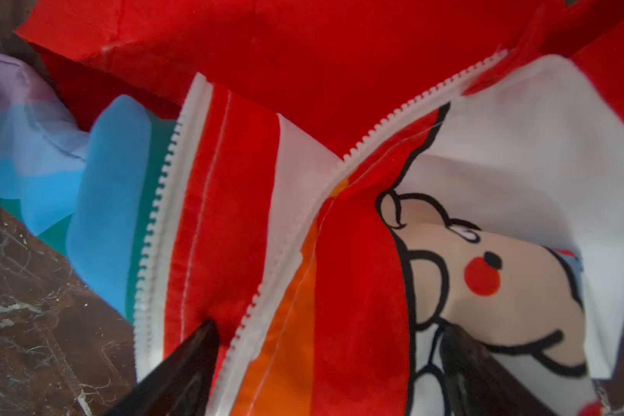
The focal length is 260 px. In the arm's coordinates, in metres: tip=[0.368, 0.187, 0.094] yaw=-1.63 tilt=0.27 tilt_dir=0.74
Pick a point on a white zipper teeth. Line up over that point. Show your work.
White zipper teeth: at (246, 343)
Going straight down, the gripper lands at: (346, 240)
Error right in the image ≈ -0.022 m
Error up in the image ≈ 0.007 m (measured parallel to the ground, though from here the point appears below the landing spot)
Image right, in the arm's axes = (cos(yaw), sin(yaw)) = (cos(-1.63), sin(-1.63)) = (-0.059, -0.998)
Image up, in the arm's axes = (-sin(yaw), cos(yaw)) = (0.998, -0.059)
Move = error right * image right + error up * image up = -0.022 * (-0.059, -0.998) + 0.007 * (0.998, -0.059) = (0.008, 0.022) m
Goal = tip + move = (0.368, 0.187) + (0.008, 0.022) = (0.376, 0.209) m
Distance to move = sqrt(0.008^2 + 0.022^2) = 0.023 m
Lined up already (within 0.02 m)? 0.023 >= 0.02, so no
